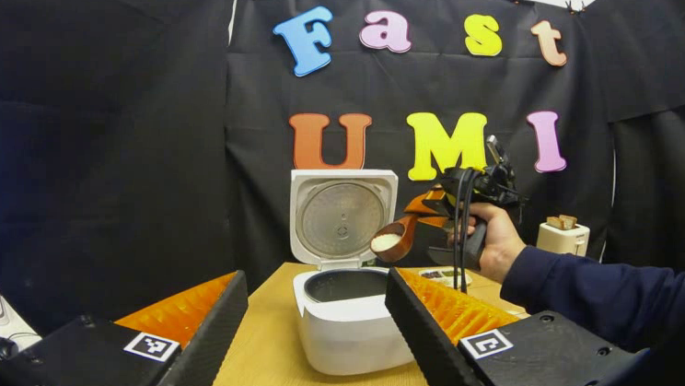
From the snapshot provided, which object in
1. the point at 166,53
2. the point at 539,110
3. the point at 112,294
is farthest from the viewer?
the point at 539,110

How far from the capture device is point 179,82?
835mm

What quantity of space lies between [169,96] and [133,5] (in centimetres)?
38.1

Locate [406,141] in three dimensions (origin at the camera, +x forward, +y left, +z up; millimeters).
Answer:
(1130, -256, 226)

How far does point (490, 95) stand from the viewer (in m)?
1.067

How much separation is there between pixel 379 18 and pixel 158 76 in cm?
94.7

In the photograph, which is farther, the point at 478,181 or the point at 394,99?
the point at 394,99

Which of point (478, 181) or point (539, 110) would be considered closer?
point (478, 181)

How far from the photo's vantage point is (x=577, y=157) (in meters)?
0.982

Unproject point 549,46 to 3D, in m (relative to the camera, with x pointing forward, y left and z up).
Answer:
(0.951, -0.994, 0.707)

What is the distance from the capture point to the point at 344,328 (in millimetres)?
394

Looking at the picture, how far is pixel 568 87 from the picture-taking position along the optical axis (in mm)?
960

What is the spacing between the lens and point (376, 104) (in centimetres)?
112.4

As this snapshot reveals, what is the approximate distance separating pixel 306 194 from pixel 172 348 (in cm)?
55.1

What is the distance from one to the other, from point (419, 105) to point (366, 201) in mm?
655

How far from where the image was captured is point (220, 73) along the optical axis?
1033 millimetres

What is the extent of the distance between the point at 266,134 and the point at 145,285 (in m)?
0.801

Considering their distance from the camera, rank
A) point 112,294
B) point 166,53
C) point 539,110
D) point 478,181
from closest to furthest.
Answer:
point 478,181 → point 112,294 → point 166,53 → point 539,110

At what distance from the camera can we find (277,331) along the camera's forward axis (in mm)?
598

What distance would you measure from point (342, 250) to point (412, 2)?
1200 mm

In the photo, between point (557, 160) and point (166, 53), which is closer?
point (166, 53)

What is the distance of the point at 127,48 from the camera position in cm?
58.5

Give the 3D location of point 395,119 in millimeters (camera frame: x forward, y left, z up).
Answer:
(1123, -215, 327)
